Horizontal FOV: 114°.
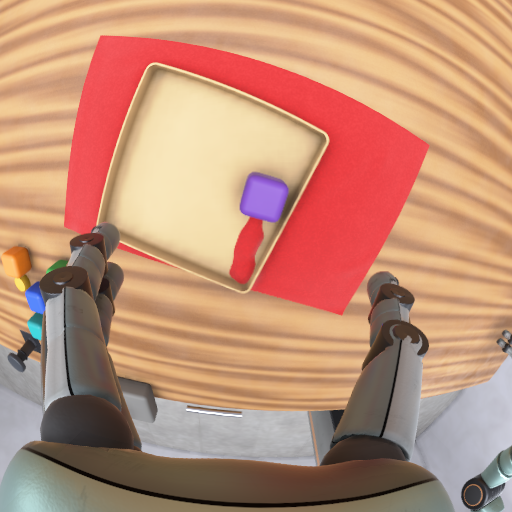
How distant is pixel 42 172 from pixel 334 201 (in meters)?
0.38

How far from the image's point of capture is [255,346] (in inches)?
14.64

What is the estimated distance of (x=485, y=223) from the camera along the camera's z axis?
28.9 cm

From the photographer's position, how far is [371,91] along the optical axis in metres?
0.23

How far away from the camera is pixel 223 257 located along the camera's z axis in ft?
1.00

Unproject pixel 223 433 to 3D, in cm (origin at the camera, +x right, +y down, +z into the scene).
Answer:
(-28.2, 154.2, 186.2)

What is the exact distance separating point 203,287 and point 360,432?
29.5 cm

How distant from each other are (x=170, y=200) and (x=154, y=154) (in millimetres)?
55

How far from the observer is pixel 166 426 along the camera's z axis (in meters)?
1.84

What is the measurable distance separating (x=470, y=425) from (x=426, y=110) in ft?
9.78

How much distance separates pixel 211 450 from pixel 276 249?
267.0 centimetres

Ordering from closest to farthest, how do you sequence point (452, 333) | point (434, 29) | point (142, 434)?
point (434, 29) < point (452, 333) < point (142, 434)

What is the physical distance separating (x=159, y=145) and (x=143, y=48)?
12.0 centimetres

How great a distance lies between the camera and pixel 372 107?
233 millimetres

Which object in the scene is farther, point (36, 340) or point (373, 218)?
point (36, 340)

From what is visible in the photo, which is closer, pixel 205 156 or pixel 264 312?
pixel 205 156

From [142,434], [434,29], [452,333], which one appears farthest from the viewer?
[142,434]

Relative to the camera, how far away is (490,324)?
1.258ft

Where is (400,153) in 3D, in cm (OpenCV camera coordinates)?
(16.9, -12.0, 25.3)

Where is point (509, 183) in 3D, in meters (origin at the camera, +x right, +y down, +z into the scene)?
(0.407, -0.116, 0.259)

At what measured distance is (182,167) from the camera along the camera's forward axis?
0.849ft

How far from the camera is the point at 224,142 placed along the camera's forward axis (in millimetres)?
249
